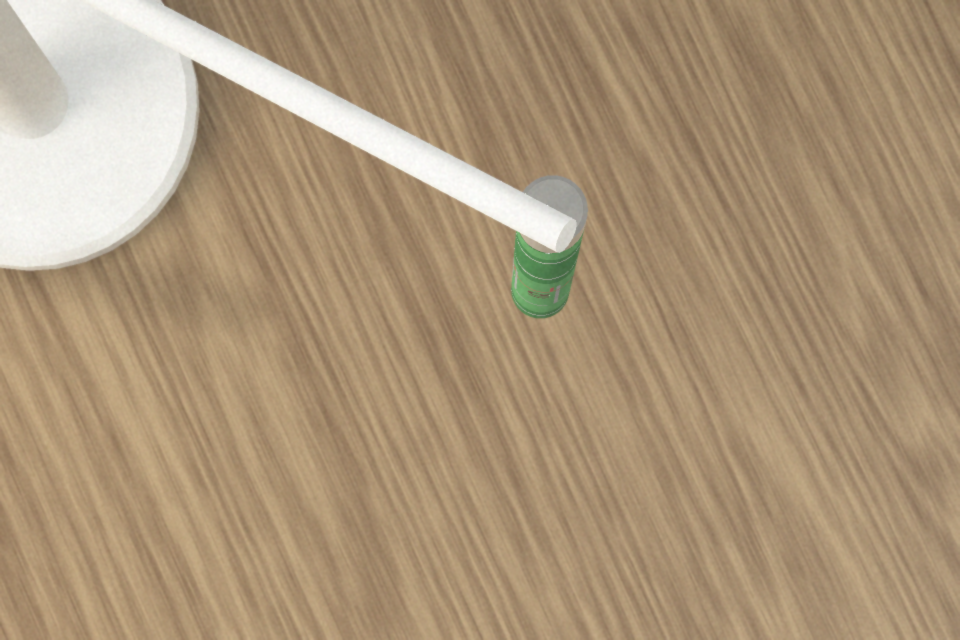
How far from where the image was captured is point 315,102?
1.850 ft

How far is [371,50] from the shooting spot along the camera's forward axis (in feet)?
2.935

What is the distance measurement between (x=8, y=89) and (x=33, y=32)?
76 mm

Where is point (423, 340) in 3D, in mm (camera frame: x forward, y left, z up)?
(883, 18, -7)

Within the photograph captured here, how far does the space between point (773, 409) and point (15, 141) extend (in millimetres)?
253

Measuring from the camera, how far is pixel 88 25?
0.881 m

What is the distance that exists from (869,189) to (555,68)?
0.108 m

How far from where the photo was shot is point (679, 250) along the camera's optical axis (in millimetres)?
886

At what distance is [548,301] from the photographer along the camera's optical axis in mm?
645

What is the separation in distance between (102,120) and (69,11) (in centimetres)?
3.7

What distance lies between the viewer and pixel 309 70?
2.933 feet

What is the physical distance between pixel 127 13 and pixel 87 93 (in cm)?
30.1

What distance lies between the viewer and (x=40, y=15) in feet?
2.893

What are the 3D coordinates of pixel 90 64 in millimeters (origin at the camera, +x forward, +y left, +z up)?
(880, 123, 81)

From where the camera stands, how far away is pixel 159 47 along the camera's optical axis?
2.889 ft

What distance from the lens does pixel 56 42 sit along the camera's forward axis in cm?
88.1

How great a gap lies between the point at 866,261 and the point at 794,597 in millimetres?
109

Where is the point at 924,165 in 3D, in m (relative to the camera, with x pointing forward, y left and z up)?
(0.890, -0.142, 0.049)
